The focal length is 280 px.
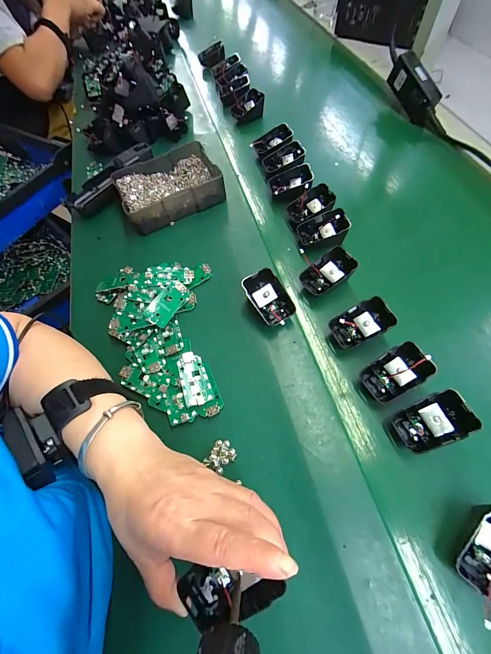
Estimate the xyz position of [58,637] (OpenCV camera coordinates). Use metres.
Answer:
(-0.120, 0.200, 0.182)

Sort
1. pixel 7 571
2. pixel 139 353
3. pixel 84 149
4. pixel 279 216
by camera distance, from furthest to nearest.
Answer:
pixel 84 149, pixel 279 216, pixel 139 353, pixel 7 571

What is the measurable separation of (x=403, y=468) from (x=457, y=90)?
80.4 centimetres

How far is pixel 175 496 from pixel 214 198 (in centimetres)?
42.3

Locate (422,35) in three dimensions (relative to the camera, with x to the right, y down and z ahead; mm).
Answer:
(342, -563, 555)

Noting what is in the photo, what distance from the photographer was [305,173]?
470 millimetres

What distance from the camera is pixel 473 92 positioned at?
62.8 cm

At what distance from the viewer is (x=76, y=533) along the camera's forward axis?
216 mm

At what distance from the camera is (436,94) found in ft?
1.739

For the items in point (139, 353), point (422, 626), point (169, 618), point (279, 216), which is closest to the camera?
point (422, 626)

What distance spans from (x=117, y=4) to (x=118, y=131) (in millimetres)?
620

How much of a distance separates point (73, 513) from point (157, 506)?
0.302 ft

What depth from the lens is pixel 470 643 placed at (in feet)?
0.751

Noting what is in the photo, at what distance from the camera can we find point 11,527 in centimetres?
18.5

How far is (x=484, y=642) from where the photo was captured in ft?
0.755

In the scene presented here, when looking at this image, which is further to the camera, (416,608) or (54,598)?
(416,608)

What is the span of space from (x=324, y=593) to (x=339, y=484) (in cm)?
8.5

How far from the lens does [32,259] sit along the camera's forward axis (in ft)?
2.170

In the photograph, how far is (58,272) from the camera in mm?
650

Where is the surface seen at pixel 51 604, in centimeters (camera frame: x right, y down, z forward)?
(-12.8, 18.3, 18.6)

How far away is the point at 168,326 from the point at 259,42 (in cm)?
157.1

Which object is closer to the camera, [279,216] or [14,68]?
[279,216]
